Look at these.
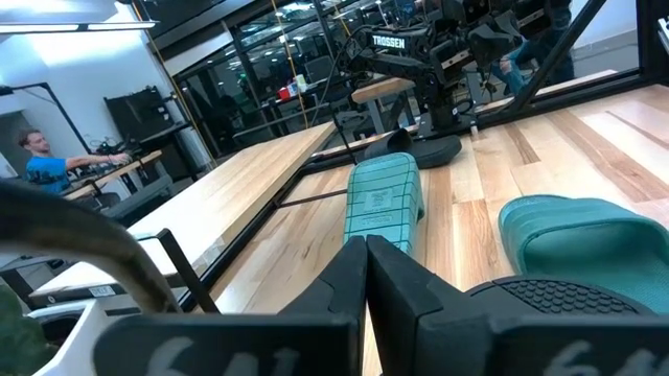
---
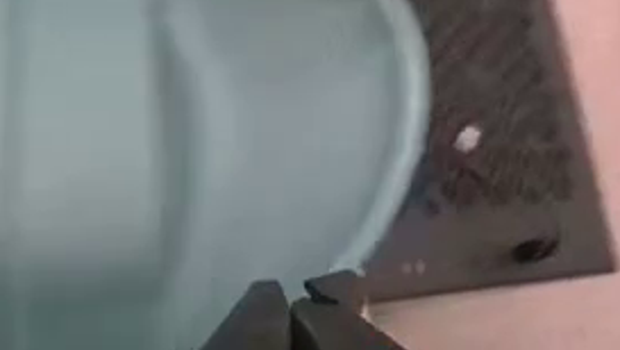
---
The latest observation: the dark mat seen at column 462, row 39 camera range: 0.69 m
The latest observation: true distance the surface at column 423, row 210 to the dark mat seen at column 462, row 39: 0.17 m
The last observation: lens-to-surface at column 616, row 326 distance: 1.30 m
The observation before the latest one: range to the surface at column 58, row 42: 3.48 m
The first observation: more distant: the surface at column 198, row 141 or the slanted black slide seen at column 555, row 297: The surface at column 198, row 141
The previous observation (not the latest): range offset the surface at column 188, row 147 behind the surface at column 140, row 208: 0.86 m
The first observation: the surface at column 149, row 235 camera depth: 0.24 m
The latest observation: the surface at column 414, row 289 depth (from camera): 0.62 m
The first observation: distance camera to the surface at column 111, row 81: 3.76 m
